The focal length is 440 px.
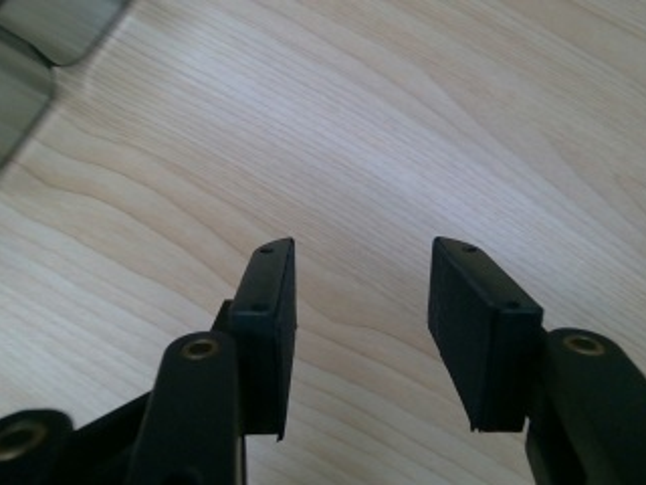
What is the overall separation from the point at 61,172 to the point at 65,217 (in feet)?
0.066

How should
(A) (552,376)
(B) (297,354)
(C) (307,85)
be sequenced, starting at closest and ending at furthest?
(A) (552,376) → (B) (297,354) → (C) (307,85)

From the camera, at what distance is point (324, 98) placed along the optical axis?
0.636 ft

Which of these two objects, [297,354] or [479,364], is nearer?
[479,364]

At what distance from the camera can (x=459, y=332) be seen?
0.087 meters

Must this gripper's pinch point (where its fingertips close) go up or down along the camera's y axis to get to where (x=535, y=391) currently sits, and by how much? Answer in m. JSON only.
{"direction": "down", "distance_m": 0.018}

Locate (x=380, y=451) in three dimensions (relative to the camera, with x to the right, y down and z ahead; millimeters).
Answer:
(22, 80, 167)

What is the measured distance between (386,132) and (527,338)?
0.135 metres

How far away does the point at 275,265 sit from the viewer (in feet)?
0.302

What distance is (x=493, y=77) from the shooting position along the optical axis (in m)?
0.195

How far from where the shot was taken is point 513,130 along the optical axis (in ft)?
0.625

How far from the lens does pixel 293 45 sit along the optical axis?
0.653 feet

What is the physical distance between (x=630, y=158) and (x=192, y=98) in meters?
0.193

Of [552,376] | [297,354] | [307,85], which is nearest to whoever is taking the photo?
[552,376]

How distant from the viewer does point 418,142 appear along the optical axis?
0.622ft

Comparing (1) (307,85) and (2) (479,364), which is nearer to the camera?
(2) (479,364)

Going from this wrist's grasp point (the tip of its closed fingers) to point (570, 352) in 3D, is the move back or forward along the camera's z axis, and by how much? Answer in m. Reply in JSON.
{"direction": "back", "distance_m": 0.045}

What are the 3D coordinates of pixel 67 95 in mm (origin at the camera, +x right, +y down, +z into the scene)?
(-113, -65, 194)

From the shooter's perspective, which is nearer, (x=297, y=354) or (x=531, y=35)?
(x=297, y=354)

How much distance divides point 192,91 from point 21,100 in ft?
0.247

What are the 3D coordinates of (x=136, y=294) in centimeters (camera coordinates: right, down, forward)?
(-7.6, 2.1, 17.8)

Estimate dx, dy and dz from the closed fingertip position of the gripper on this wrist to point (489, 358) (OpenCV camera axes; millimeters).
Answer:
(18, 13, -38)

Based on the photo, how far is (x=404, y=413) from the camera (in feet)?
0.557

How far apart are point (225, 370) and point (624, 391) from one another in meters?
0.055

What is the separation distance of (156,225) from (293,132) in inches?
2.76

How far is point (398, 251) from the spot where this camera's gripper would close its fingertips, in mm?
72

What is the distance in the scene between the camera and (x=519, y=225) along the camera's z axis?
0.183m
